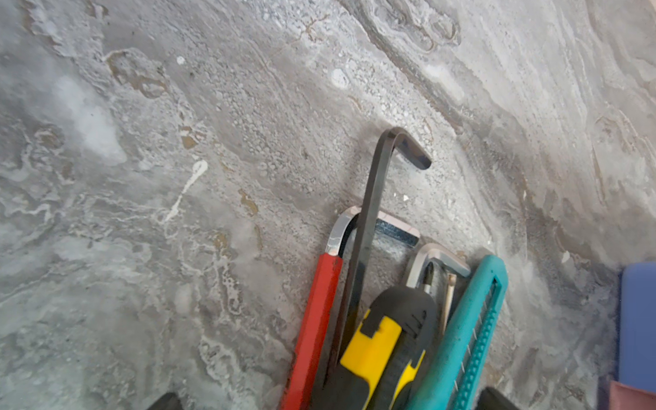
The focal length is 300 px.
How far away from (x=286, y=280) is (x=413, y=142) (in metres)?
0.093

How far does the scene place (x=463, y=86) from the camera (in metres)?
0.213

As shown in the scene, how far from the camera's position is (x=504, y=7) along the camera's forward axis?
9.87 inches

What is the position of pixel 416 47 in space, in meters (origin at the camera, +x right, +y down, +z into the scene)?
(0.056, -0.092, 0.200)

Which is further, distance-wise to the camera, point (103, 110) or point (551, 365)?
point (551, 365)

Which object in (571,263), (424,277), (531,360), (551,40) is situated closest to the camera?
(424,277)

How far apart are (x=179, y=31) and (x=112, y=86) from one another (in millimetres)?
37

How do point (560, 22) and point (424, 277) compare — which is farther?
point (560, 22)

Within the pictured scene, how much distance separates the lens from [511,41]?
0.813 ft

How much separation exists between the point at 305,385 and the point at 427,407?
5.4 centimetres

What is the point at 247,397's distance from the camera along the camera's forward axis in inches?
4.73

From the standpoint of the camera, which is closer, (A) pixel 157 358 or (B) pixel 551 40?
(A) pixel 157 358

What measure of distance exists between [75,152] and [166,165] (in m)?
0.030

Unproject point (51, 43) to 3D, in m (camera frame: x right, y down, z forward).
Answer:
(-0.101, -0.055, 0.117)

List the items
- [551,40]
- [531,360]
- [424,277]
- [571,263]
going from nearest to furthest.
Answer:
1. [424,277]
2. [531,360]
3. [571,263]
4. [551,40]

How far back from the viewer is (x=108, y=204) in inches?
4.47

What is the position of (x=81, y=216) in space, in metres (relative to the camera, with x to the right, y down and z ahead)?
(-0.089, 0.004, 0.109)

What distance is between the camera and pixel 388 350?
0.116m

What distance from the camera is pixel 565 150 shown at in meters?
0.257

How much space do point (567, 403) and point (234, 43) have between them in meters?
0.305

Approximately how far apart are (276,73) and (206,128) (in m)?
0.044

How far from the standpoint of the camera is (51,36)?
0.384ft

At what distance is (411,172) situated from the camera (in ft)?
0.591
